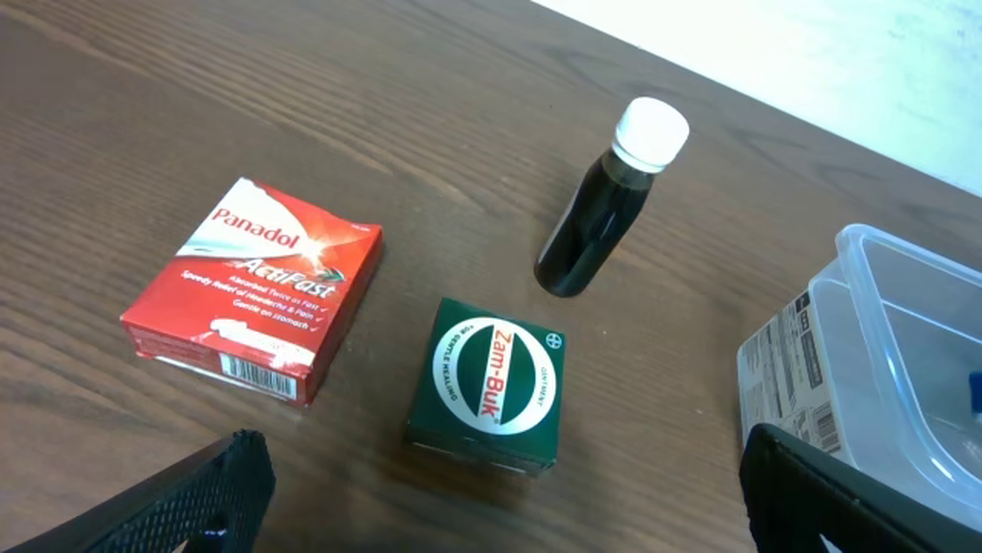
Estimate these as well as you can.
If the gripper's fingertips can go 2 in, is the red Panadol ActiFast box at [240, 315] too far away to reach in a straight line?
a. Yes
b. No
a
Which of the container at [856, 363] and the small green Zam-Buk box at [488, 392] is the closer one to the gripper's fingertips?
a. the small green Zam-Buk box
b. the container
a
Along the horizontal axis, is the white cap at [652, 128] left of the end effector?
a. No
b. Yes
a
Picture-wise, is the red Panadol ActiFast box at [240, 315] up or down from the white cap at [652, 128]?
a. down
b. up
a
